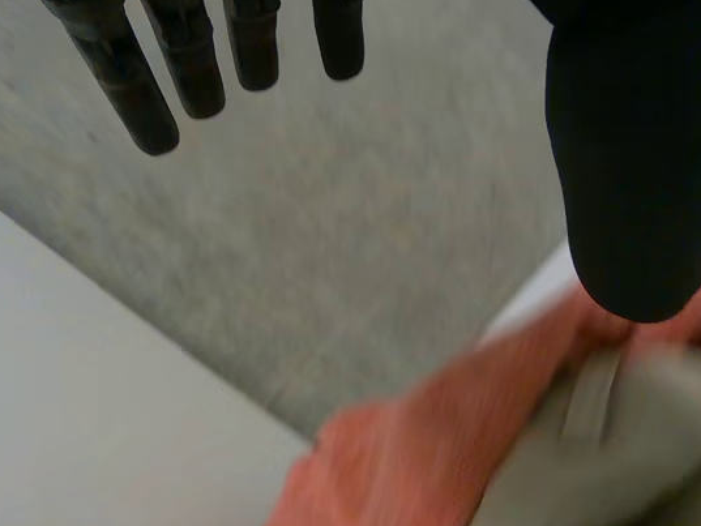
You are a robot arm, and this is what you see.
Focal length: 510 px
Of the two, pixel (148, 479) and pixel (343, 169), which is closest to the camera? pixel (148, 479)
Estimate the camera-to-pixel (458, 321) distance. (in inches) about 23.6 in
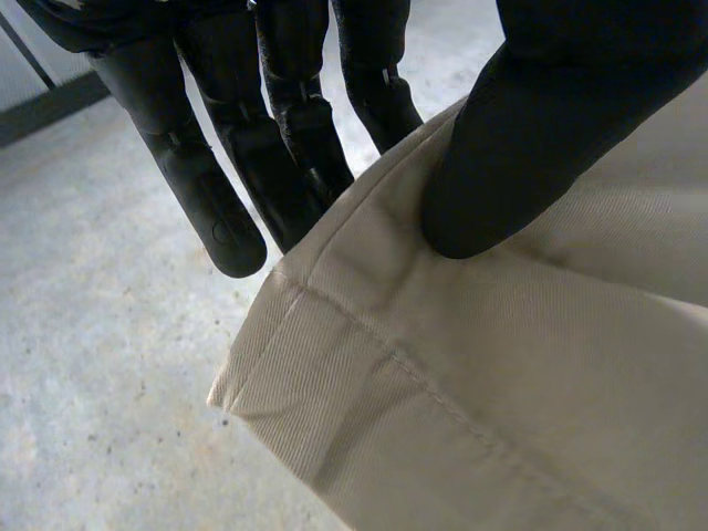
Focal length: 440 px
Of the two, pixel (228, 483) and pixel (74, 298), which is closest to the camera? pixel (228, 483)
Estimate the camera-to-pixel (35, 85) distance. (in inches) about 43.9 in
